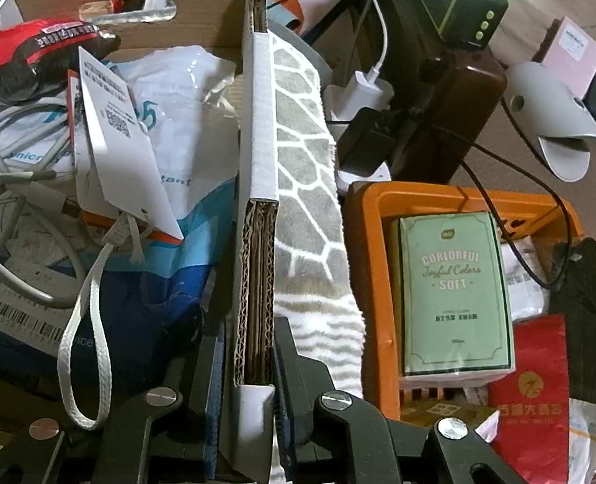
Question: I'd like the distance from the camera to the spot at pixel (x=551, y=303).
Answer: About 0.301 m

Question: What's the camera depth reading for the spot at pixel (x=270, y=149)?
Answer: About 0.124 m

Question: Is the spot at pixel (x=484, y=367) nearer to the camera than the spot at pixel (x=266, y=203), or the other way round?
Answer: The spot at pixel (x=266, y=203)

Question: Estimate how far the spot at pixel (x=123, y=321) lies from the spot at pixel (x=41, y=72) in the physical scene.
Answer: About 0.132 m

Question: Measure the spot at pixel (x=484, y=367) to the spot at pixel (x=551, y=303), straight line.
Answer: About 0.139 m

